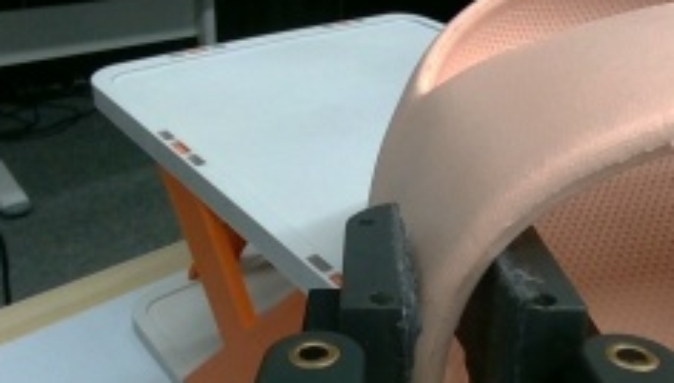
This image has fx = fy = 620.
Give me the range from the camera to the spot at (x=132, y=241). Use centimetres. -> 158.1 cm
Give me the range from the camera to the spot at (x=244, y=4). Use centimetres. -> 244.6 cm
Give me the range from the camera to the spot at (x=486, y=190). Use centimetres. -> 8.4 cm
